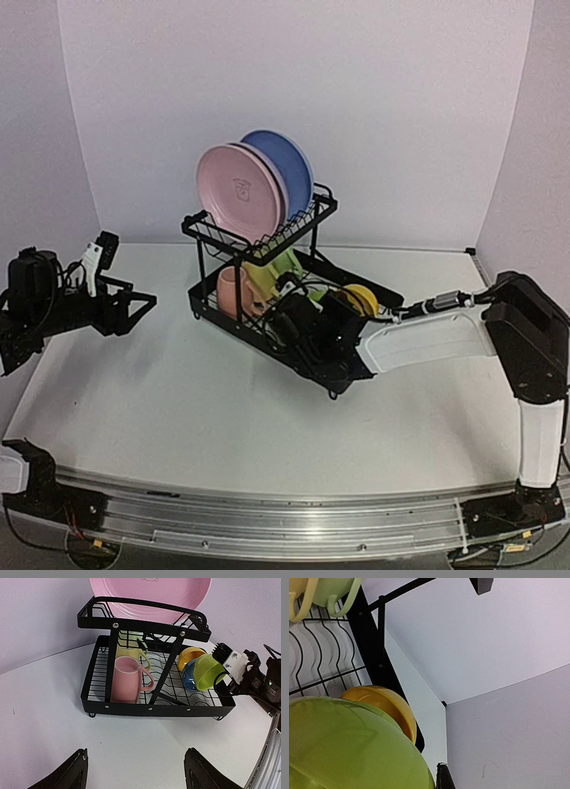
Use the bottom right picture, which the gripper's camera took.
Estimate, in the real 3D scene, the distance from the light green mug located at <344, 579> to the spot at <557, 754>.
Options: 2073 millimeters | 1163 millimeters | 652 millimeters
652 millimeters
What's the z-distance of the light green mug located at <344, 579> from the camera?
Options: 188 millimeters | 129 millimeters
188 millimeters
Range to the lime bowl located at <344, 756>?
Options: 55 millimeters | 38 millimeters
55 millimeters
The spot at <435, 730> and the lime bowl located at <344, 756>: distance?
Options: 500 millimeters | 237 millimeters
500 millimeters
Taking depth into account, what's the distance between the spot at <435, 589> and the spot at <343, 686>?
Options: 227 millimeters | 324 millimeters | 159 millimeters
324 millimeters
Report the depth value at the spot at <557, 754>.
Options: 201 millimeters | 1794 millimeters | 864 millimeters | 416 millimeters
416 millimeters
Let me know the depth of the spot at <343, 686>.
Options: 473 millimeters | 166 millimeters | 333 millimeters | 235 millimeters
235 millimeters
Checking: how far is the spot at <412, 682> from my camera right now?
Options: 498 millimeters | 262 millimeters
498 millimeters
